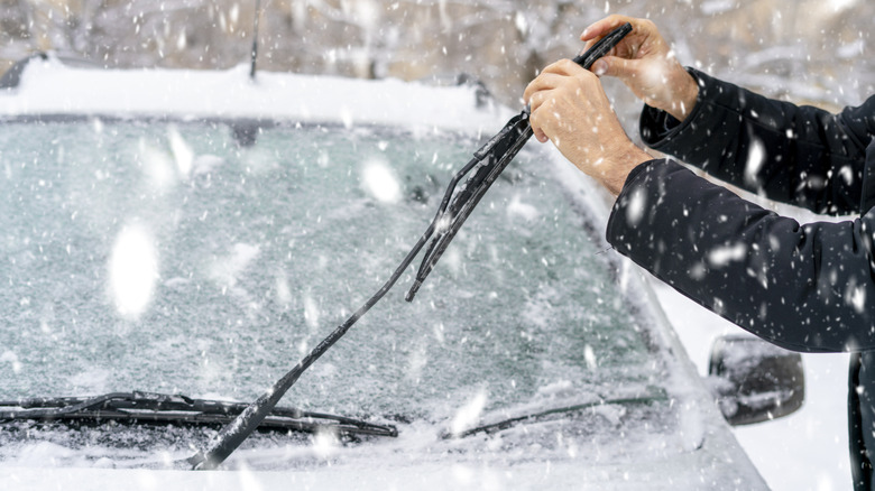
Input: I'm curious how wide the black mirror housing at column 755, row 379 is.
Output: About 0.20 metres
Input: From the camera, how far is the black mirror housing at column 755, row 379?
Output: About 2.02 metres
